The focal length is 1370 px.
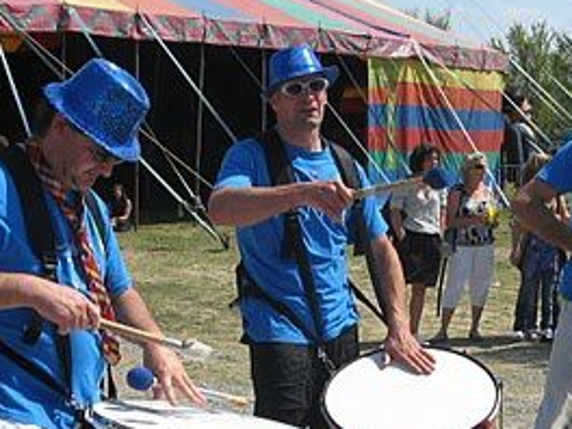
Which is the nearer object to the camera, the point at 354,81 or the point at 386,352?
the point at 386,352

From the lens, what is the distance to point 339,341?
15.8 feet

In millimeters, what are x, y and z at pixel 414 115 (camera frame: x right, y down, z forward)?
(2194, -1672, 23361)

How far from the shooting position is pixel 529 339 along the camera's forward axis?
12.0 m

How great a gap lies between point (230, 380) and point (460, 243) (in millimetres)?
3175

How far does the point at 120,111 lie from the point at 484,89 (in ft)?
72.6

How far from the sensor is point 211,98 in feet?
86.7

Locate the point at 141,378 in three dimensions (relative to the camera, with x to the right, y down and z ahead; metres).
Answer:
(-0.39, 0.44, 3.68)

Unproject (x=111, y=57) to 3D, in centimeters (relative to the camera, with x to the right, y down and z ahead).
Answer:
(-288, -259, 2292)

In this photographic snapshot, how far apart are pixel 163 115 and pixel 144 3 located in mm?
6877

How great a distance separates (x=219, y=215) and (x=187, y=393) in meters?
0.88

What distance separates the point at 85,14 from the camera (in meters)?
18.6

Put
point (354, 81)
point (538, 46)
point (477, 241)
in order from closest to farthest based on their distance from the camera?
point (477, 241), point (354, 81), point (538, 46)

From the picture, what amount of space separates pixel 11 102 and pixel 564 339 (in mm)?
21376

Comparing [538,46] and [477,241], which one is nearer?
[477,241]

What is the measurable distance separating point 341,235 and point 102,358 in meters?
1.34

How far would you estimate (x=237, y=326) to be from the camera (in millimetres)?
12514

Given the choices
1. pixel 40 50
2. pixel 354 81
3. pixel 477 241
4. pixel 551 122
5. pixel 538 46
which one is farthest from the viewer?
pixel 538 46

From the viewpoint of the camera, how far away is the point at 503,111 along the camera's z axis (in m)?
26.7

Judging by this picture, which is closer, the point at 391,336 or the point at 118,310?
the point at 118,310

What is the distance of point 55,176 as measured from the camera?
11.8ft

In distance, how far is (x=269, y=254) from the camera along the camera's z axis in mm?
4737

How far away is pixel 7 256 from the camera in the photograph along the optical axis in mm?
3447
